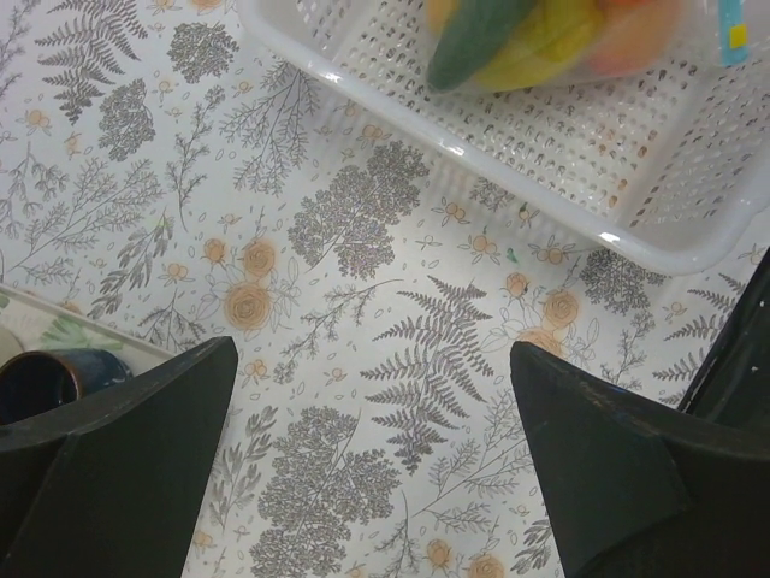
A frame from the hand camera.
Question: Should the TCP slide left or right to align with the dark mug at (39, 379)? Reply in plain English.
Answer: left

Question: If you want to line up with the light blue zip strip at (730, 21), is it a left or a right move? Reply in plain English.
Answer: Right!

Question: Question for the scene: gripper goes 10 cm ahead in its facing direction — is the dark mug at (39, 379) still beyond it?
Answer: No.

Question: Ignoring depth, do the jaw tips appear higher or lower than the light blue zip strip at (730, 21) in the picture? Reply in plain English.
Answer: In the picture, the jaw tips appear lower than the light blue zip strip at (730, 21).

